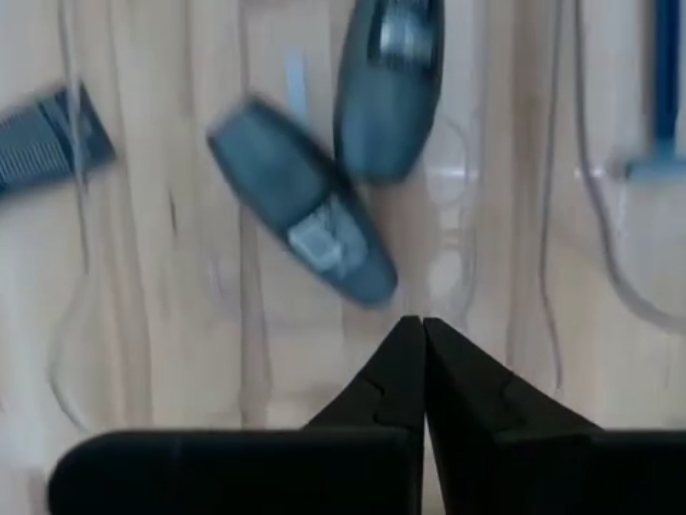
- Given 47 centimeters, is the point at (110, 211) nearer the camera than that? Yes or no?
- Yes
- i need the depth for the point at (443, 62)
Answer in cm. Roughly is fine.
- ~22 centimeters
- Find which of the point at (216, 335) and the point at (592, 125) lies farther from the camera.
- The point at (216, 335)
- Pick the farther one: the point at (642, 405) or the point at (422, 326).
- The point at (642, 405)
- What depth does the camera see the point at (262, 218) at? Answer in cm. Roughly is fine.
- ~22 centimeters
